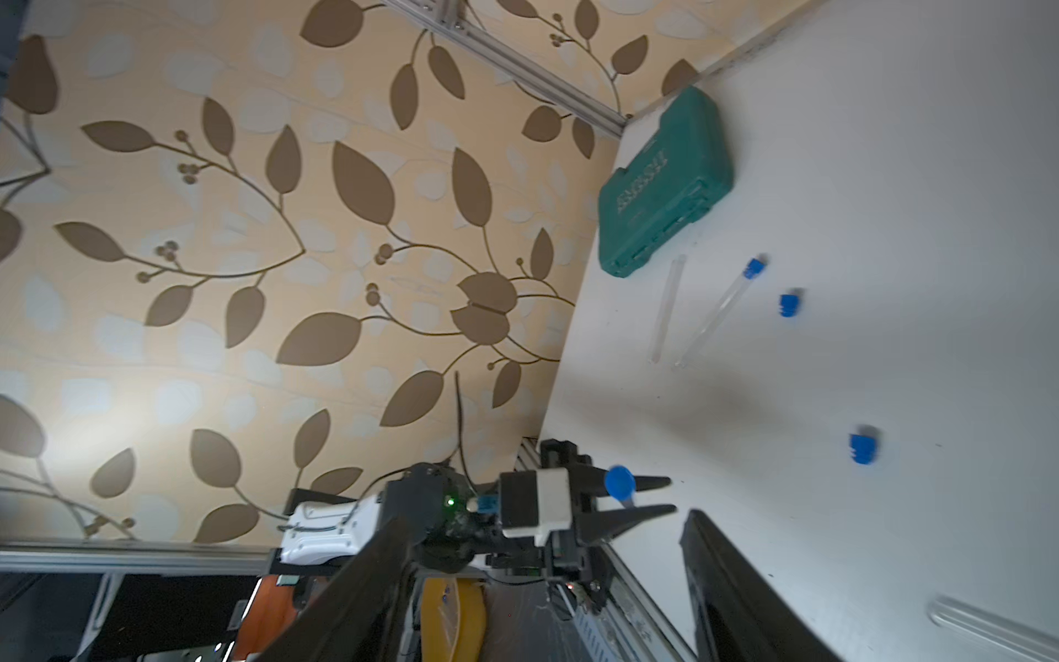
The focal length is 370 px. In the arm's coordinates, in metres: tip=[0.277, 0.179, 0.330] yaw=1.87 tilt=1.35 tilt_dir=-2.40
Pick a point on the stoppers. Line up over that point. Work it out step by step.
Stoppers: at (862, 447)
Going straight down, the gripper lands at: (1035, 580)
Offset right in the image ≈ -0.049 m
Offset up in the image ≈ 0.086 m
Image right, in the arm's axes = (cos(yaw), sin(yaw)) = (cos(1.87), sin(1.87)) = (-0.295, 0.956)
Image up, in the arm's axes = (-sin(yaw), cos(yaw)) = (-0.956, -0.295)
Move = offset right × image right + offset up × image up = -0.049 × (-0.295, 0.956) + 0.086 × (-0.956, -0.295) = (-0.068, -0.072) m
Goal = tip + move = (0.277, 0.179) + (-0.068, -0.072) = (0.209, 0.107) m
Distance to move = √((-0.068)² + (-0.072)²) = 0.099 m
Already lined up (within 0.02 m)? 0.099 ≥ 0.02, so no
